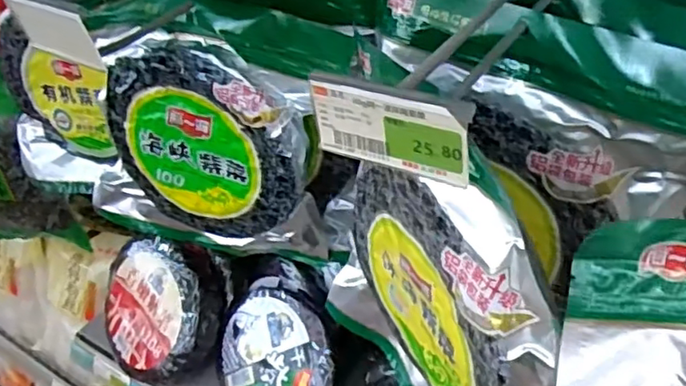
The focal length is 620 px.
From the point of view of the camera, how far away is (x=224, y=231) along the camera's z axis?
24.78 inches

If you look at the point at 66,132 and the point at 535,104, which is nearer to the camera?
the point at 535,104

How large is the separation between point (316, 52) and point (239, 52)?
0.062 metres

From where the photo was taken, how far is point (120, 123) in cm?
58.9

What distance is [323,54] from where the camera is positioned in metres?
0.511

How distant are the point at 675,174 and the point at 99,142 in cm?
61.4

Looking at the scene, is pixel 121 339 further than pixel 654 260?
Yes

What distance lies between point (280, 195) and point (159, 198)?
0.479 ft

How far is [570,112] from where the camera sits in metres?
0.406

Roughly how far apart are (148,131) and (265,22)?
6.47 inches

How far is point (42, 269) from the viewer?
108.8 centimetres

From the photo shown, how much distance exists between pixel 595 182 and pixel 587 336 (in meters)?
0.193

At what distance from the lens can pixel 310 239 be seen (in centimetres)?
62.5

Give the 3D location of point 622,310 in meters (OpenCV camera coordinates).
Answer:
(0.110, 0.046, 0.244)

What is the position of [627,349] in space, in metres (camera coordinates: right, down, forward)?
(0.113, 0.062, 0.246)

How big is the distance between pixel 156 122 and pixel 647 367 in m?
0.457

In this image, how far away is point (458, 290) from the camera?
1.169ft

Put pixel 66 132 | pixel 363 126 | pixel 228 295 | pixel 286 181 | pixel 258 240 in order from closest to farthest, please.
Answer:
pixel 363 126 → pixel 286 181 → pixel 258 240 → pixel 66 132 → pixel 228 295

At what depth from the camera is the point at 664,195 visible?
408 millimetres

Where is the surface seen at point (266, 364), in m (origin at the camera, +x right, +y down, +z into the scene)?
(-0.095, 0.213, 0.762)

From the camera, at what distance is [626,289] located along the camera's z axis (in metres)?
0.242

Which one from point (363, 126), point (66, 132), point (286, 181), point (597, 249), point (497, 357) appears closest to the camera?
point (597, 249)

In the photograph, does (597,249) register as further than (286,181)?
No
